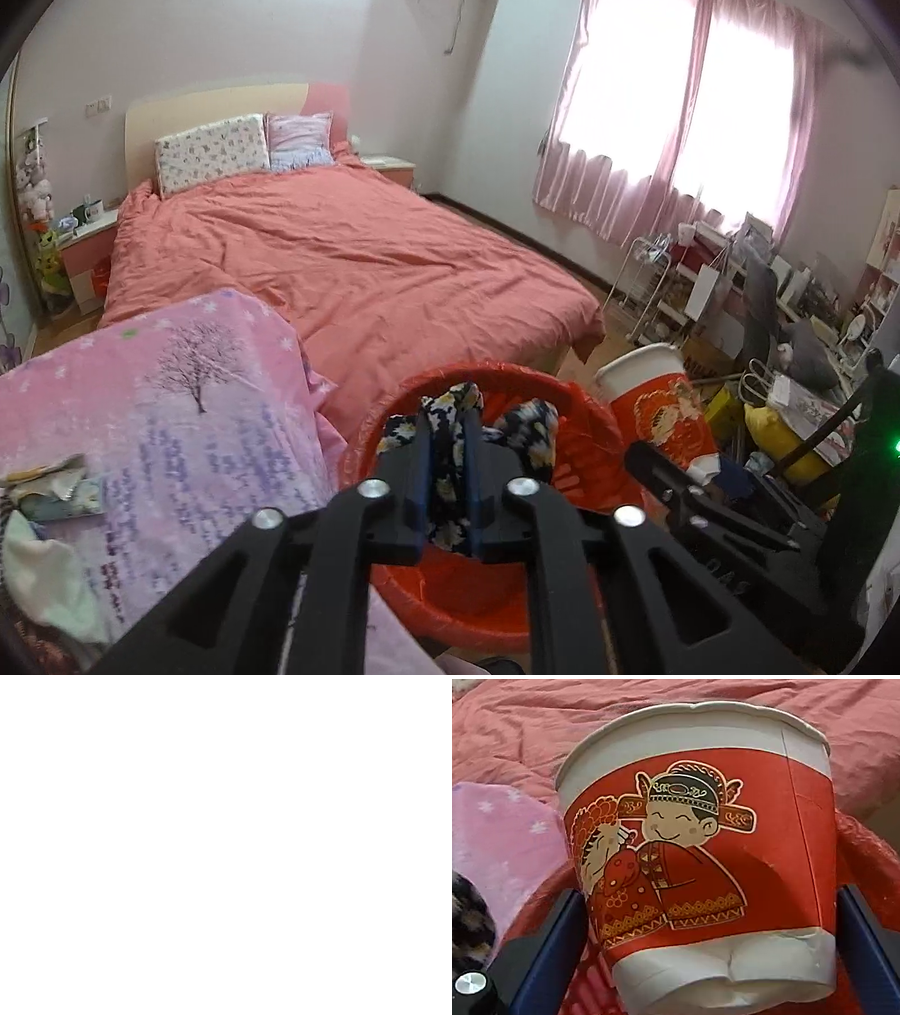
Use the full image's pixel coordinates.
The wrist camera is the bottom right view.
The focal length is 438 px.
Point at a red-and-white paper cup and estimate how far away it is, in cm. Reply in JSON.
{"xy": [706, 848], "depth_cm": 9.9}
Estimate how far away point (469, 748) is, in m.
1.19
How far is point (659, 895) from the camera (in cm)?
9.5
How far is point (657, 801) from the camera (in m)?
0.11
